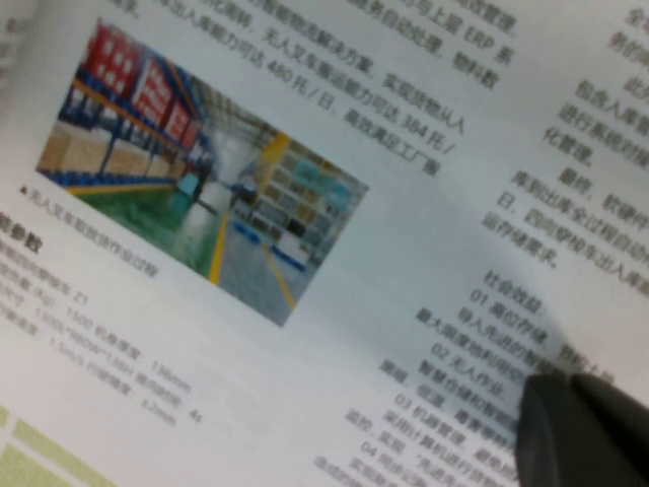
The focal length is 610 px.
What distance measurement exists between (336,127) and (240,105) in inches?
0.78

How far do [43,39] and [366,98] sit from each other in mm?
69

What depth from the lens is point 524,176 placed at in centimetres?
11.4

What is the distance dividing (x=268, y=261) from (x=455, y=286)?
3.9 cm

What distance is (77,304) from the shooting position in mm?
141

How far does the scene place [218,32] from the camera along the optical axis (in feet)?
0.394

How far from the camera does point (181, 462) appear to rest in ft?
0.477

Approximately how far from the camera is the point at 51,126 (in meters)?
0.132

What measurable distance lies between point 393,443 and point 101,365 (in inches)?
2.75

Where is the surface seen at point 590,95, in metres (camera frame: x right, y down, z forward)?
(0.048, -0.029, 0.109)

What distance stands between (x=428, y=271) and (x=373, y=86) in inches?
1.48

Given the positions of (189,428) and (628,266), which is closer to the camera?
(628,266)

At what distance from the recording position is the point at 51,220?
0.138 metres

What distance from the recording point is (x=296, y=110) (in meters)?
0.120

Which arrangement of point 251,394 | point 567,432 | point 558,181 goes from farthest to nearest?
1. point 251,394
2. point 558,181
3. point 567,432

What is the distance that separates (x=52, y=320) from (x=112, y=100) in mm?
54

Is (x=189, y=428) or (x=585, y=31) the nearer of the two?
(x=585, y=31)

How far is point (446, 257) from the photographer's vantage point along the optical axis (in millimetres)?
120

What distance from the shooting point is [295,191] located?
12.4 centimetres

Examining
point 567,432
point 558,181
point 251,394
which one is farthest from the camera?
point 251,394

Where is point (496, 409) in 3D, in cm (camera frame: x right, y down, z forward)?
(3.6, 3.1, 12.5)

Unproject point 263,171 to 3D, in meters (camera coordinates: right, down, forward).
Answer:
(-0.011, -0.018, 0.125)
